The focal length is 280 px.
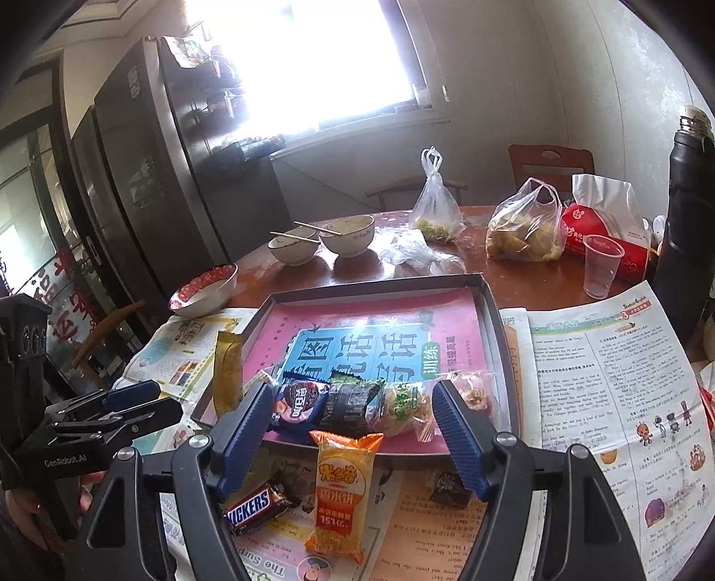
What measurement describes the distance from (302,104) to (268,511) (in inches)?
61.71

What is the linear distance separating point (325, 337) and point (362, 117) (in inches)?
49.67

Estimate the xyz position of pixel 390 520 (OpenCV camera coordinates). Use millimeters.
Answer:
(27, 156, 162)

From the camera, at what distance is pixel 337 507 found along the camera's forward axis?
0.146 m

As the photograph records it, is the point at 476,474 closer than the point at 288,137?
Yes

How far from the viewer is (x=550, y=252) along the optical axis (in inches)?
13.86

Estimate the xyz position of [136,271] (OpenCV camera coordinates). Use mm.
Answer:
(-1139, -215, 1086)

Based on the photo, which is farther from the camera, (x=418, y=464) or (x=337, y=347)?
(x=337, y=347)

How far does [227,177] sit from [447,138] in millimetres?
987

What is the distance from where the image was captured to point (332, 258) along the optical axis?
22.23 inches

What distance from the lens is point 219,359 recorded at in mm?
239

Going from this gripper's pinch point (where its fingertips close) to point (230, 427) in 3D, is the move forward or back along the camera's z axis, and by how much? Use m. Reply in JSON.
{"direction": "back", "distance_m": 0.047}

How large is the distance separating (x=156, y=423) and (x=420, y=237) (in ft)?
1.318

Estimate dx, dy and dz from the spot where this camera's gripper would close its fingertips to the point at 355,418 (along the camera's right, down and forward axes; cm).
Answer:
(-0.1, 4.3, 6.5)

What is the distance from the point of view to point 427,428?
18.1 centimetres

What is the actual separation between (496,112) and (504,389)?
130.7 centimetres

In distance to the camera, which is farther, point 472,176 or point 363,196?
point 363,196

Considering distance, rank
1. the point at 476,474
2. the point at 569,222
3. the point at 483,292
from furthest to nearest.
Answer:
the point at 569,222
the point at 483,292
the point at 476,474

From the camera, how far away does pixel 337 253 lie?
534 millimetres

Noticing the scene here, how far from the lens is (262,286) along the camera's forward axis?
538 millimetres

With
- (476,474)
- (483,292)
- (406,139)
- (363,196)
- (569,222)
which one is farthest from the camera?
(363,196)

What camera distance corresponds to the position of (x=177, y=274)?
1.008 m

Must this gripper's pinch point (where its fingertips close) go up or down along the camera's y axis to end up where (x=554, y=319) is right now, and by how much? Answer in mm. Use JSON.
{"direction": "up", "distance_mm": 28}

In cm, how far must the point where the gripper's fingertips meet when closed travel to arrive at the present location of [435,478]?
10.6

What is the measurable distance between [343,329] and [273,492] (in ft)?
0.688

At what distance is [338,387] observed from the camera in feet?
0.744

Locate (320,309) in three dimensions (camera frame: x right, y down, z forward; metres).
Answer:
(-0.048, -0.004, 0.387)
